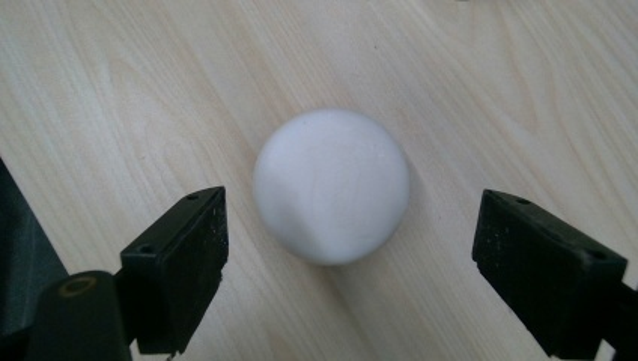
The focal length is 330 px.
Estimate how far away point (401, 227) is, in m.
0.163
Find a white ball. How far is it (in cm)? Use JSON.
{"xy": [333, 185], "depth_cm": 12.8}
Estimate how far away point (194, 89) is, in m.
0.164
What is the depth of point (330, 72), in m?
0.168
